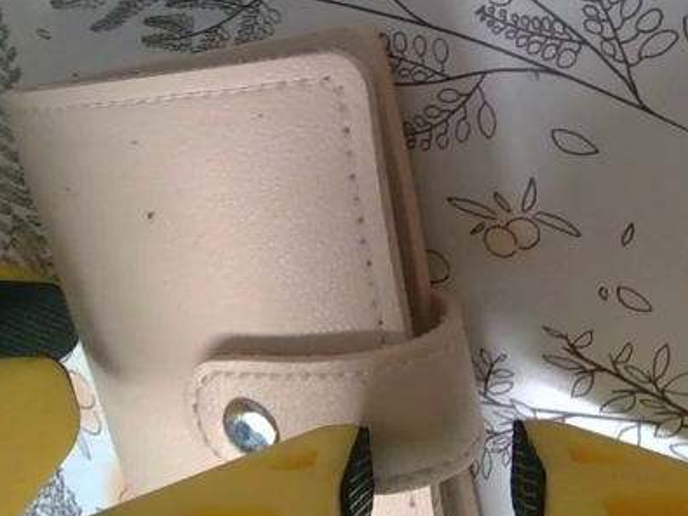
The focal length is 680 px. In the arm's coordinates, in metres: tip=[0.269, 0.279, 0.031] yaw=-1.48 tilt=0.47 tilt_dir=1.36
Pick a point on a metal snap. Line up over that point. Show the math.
Metal snap: at (248, 424)
Spot straight below the gripper: (444, 449)
Gap right in the image ≈ -0.029 m
Gap up in the image ≈ 0.000 m
Image right, in the arm's axes = (cos(yaw), sin(yaw)) = (cos(-1.48), sin(-1.48)) = (0.091, -0.996)
Image up, in the arm's axes = (-sin(yaw), cos(yaw)) = (0.996, 0.091)
Move = gap right * image right + gap up * image up = -0.029 * (0.091, -0.996) + 0.000 * (0.996, 0.091) = (-0.003, 0.029) m
Target = tip + move = (0.269, 0.279) + (-0.003, 0.029) = (0.266, 0.308) m
Distance to move = sqrt((-0.003)^2 + 0.029^2) = 0.029 m
Lined up before moving (within 0.02 m)? 0.029 >= 0.02, so no
